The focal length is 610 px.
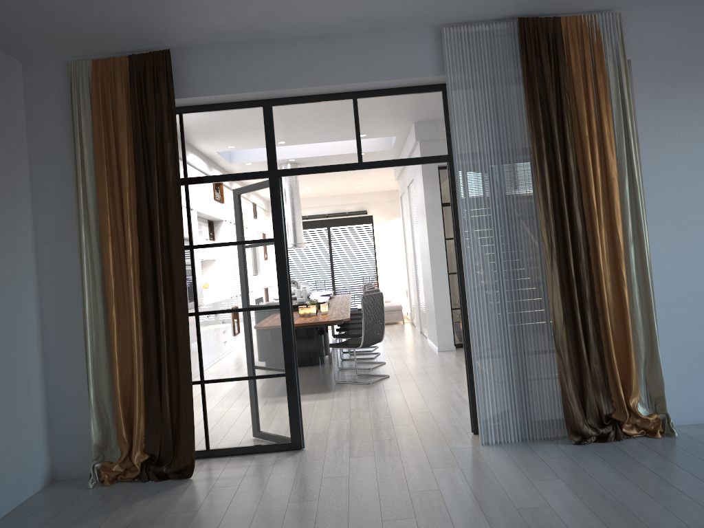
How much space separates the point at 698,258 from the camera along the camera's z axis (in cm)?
446

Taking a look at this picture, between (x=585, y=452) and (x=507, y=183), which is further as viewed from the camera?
(x=507, y=183)

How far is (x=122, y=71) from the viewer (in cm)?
445

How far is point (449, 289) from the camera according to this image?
9029 millimetres

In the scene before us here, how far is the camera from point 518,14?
442 centimetres

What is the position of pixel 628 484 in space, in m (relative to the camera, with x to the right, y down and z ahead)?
(1.56, 1.33, 3.44)

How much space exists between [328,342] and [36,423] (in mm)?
4662

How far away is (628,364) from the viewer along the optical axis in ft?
14.0

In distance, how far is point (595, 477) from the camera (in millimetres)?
3586

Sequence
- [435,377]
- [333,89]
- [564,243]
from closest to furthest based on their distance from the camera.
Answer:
[564,243]
[333,89]
[435,377]

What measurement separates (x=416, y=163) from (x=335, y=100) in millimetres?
798

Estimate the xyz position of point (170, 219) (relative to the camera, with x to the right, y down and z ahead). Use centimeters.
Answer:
(-129, -20, 433)

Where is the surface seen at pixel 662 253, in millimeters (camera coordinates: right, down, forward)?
(2273, 39, 4462)

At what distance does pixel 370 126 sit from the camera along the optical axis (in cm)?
471

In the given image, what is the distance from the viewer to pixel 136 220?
14.5 ft

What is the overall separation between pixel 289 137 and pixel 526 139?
178 cm

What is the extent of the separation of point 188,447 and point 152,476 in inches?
12.5

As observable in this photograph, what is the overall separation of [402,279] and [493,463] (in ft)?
43.5

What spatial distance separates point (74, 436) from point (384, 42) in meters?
3.67

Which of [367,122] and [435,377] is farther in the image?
[435,377]

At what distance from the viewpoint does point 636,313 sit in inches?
172

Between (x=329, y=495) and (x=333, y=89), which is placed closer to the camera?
(x=329, y=495)

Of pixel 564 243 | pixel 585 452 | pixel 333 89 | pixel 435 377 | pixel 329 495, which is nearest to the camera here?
pixel 329 495
